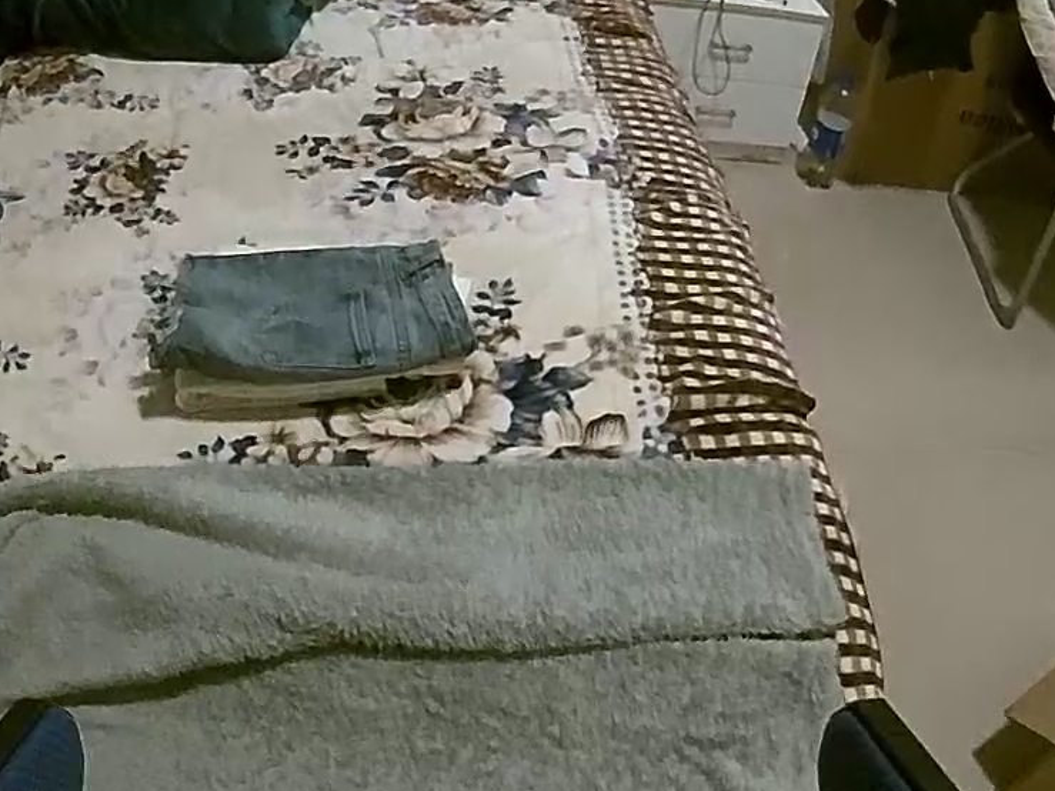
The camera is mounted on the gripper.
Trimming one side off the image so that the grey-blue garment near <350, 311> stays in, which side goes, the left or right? Right.
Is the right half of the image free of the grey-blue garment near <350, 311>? Yes.
